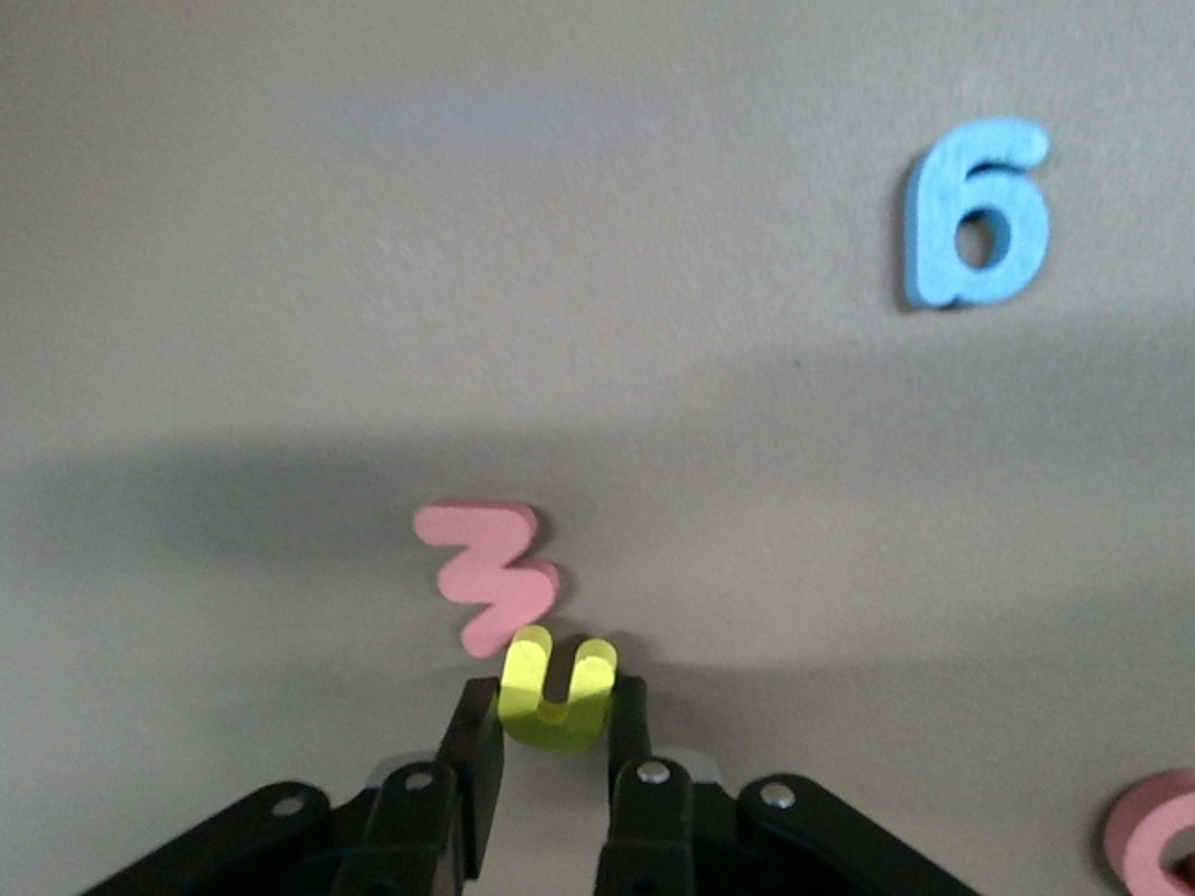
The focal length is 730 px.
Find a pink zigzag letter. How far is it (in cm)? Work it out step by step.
Position in the image: (490, 577)
Opposite edges: (466, 503), (518, 629)
Apparent size = sqrt((518 - 466)**2 + (629 - 503)**2) = 136 px
True size ~ 3.0 cm
Distance from the camera = focal length * true size / apparent size = 730 * 3.0 / 136 = 16.1 cm
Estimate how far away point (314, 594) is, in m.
0.172
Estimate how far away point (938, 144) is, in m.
0.133
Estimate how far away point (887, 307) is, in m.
0.145
